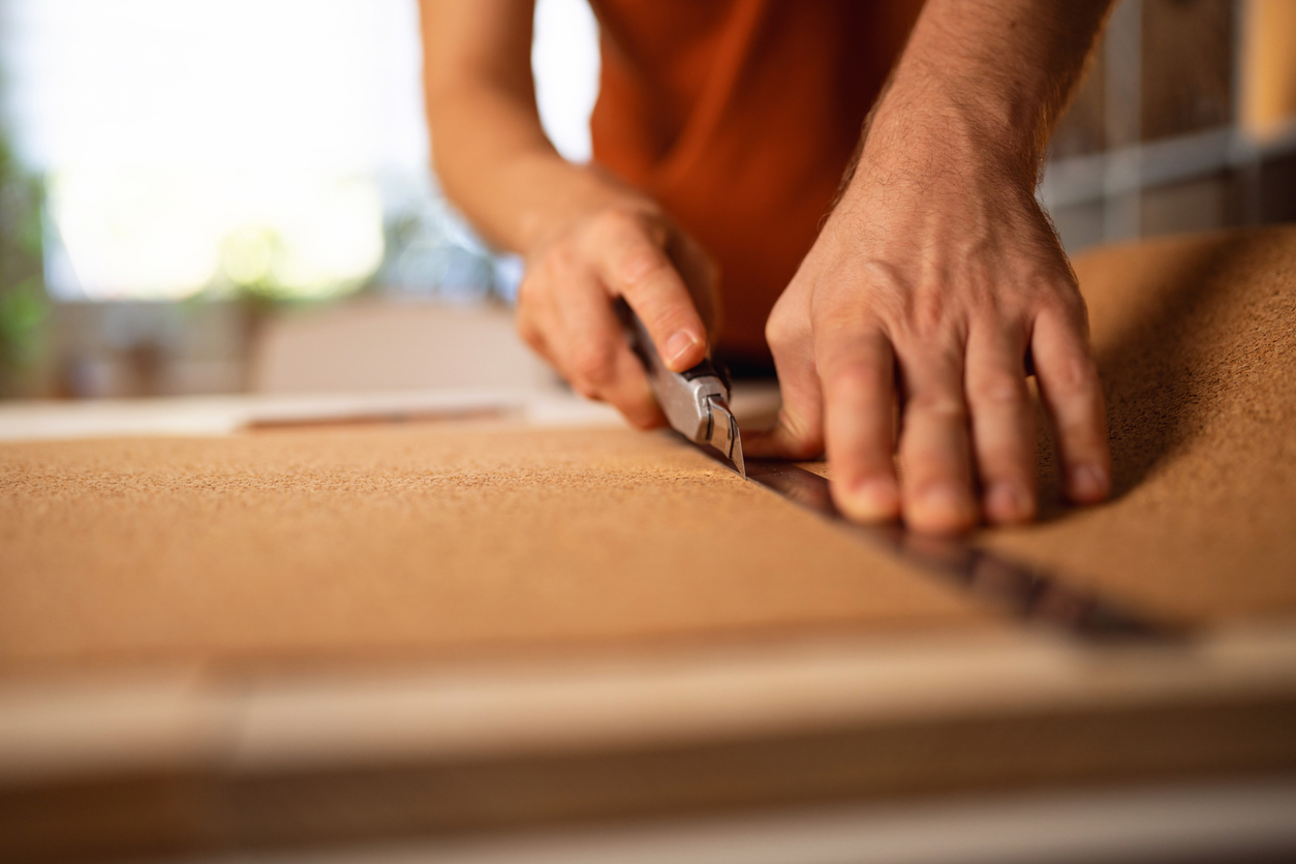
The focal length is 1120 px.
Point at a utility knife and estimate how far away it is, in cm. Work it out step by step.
Pixel: (688, 395)
Endpoints: (617, 300), (745, 479)
Size in the image = sqrt((745 - 617)**2 + (479 - 300)**2) = 220 px
Real size ~ 9.0 cm
Distance = focal length * real size / size in the image = 1120 * 9.0 / 220 = 45.8 cm
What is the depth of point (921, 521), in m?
0.320
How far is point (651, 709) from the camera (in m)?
0.229
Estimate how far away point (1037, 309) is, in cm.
39.3
